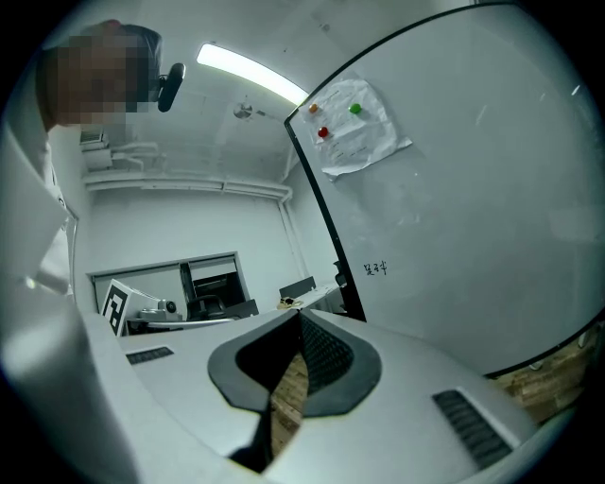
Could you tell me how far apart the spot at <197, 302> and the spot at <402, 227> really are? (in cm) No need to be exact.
136 cm
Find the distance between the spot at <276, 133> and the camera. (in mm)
2275 mm
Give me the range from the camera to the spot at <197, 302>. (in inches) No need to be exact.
37 in
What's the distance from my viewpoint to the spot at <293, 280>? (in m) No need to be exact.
2.72 m
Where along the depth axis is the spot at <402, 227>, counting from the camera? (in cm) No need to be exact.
24 cm
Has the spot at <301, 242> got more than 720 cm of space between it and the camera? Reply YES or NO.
NO
